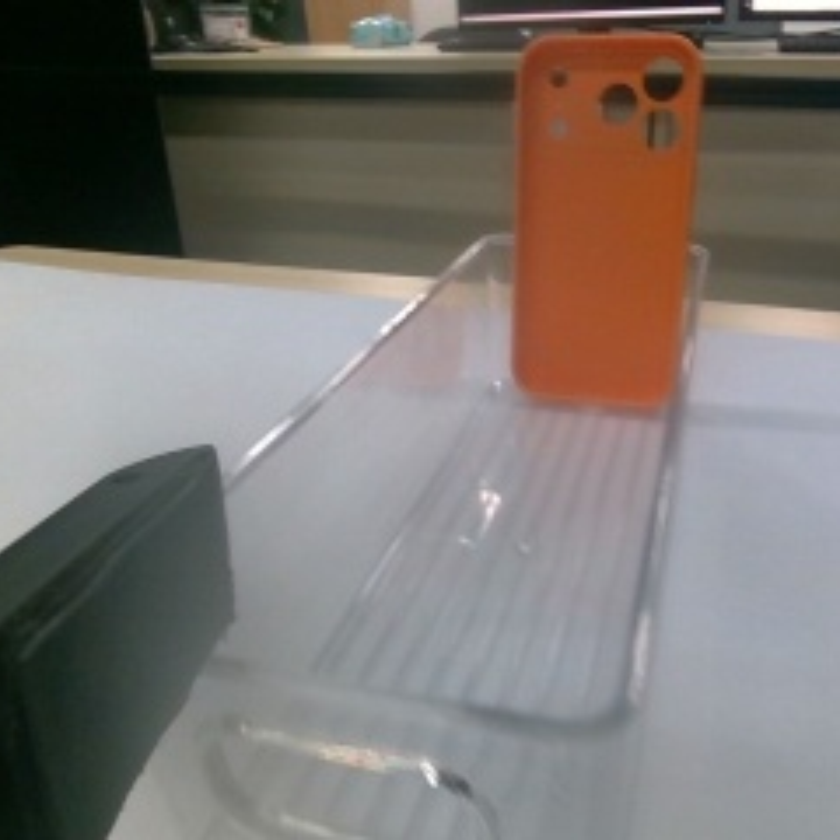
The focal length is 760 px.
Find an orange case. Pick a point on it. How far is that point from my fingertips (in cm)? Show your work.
Where the fingertips would meet: pixel (587, 463), depth ≈ 11.2 cm
Orange case: pixel (607, 131), depth ≈ 31.4 cm
Forward = object depth - fingertip depth = 31.4 - 11.2 = 20.2 cm
Right of the fingertips ≈ 2.4 cm
Down from the fingertips ≈ -12.6 cm
Total distance = √(forward² + right² + down²) = √(20.2² + 2.4² + (-12.6)²) = 23.9 cm
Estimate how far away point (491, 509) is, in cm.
28.3
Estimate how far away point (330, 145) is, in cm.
156.5
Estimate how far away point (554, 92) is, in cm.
31.5
